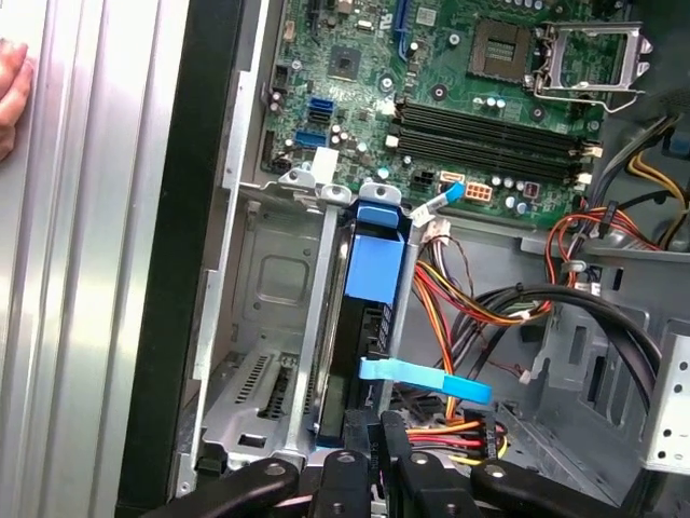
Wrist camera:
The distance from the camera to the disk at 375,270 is 18.2 centimetres.
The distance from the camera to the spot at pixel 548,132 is 31.7 centimetres.
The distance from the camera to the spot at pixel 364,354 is 18.8 centimetres.
